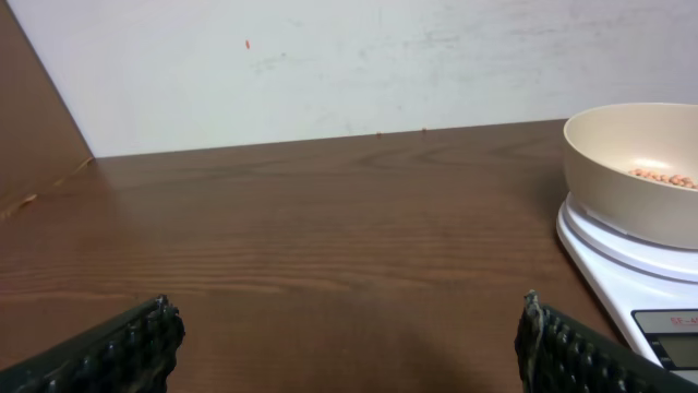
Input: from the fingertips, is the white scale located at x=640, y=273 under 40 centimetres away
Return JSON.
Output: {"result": true}
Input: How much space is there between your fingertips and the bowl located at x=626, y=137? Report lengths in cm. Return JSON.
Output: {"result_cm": 39.0}
